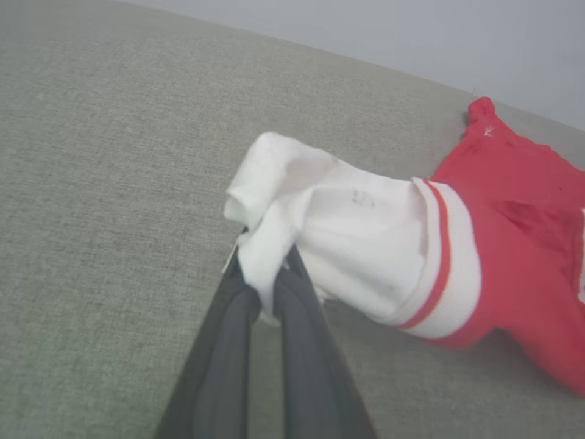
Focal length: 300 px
Which object, the surface at 518,388 or the surface at 397,158, has more distance to the camera?
The surface at 397,158
For my depth test, please say which of the surface at 226,173 and the surface at 78,373 is the farther object.
The surface at 226,173
How far off is the surface at 487,359 from the surface at 226,173?
18.2 cm
From the camera's point of view, is the surface at 74,419 or the surface at 487,359 farther away?
The surface at 487,359
